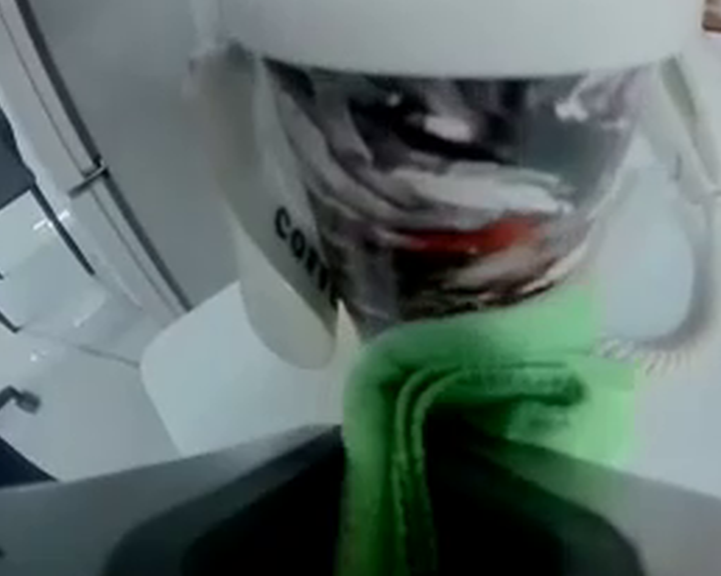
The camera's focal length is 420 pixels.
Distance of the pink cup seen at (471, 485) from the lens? No pink cup visible.
delta depth the spot at (32, 76) vs the spot at (185, 398)? 0.135 m.
